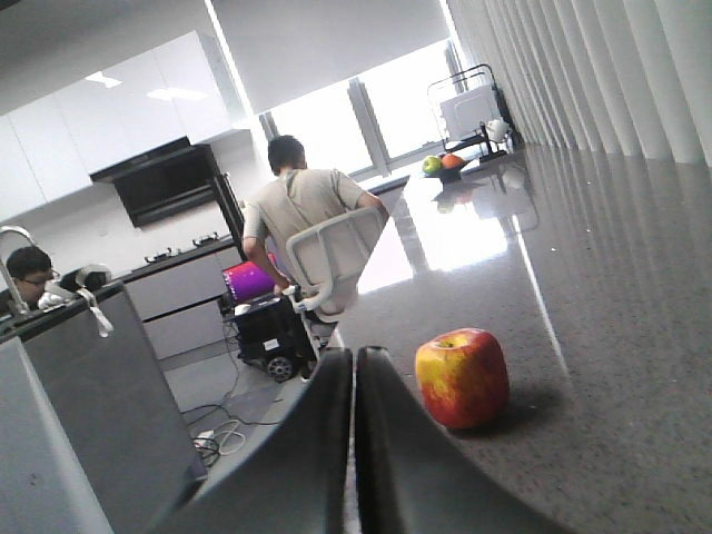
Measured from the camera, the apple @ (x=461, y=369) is 0.395 m away.
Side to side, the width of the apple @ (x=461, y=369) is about 0.067 m.
